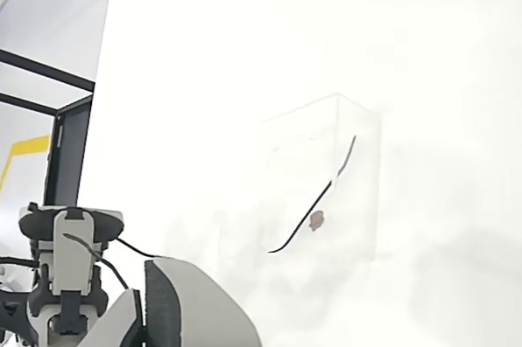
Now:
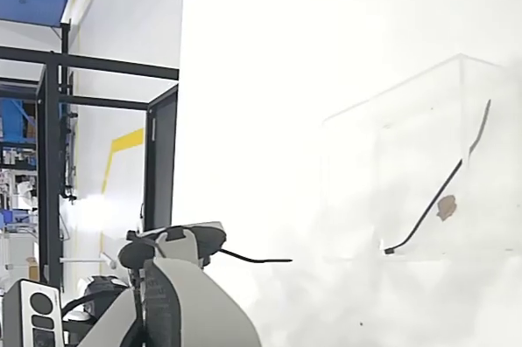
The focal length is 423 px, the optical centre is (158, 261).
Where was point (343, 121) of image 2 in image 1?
[241, 142]
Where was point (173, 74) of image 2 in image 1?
[88, 85]
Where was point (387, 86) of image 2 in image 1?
[279, 116]
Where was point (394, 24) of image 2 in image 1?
[289, 66]
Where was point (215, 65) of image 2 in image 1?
[132, 78]
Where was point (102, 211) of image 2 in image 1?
out of view
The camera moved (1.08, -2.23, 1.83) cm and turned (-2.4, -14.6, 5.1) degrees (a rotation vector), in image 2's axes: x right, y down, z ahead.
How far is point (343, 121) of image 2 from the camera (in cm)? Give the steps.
Match in image 1: (241, 142)
Lens distortion: too large to triangulate
Depth by eye ≈ 30.9 cm
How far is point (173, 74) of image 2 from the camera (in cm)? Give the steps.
Match in image 1: (88, 85)
Lens distortion: small
With the camera's turn undone = (88, 85) rotated by (2.4, 14.6, -5.1) degrees = (180, 69)
Disparity in x = 180 - 173 = 7 px, too small to triangulate
Depth by eye ≈ 92.6 cm
